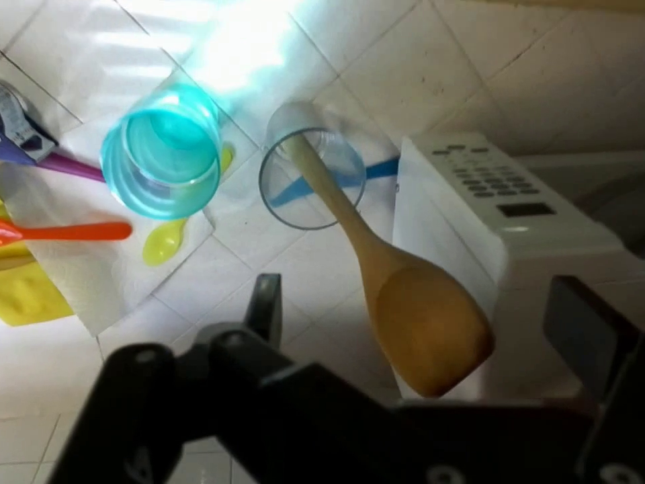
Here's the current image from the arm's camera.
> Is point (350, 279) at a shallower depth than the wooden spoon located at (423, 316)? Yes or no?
No
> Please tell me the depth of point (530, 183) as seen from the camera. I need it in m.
0.395
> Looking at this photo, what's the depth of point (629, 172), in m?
0.548
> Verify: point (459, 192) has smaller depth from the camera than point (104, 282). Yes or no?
Yes
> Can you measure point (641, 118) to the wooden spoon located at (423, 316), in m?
0.421
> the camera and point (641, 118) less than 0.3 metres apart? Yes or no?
No
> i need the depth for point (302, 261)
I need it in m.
0.592
